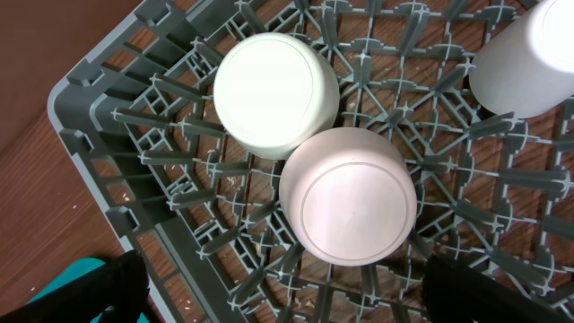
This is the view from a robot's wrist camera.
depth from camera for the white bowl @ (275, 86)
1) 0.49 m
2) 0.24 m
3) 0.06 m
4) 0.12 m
2
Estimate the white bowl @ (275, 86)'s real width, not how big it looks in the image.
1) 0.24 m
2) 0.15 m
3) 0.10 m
3
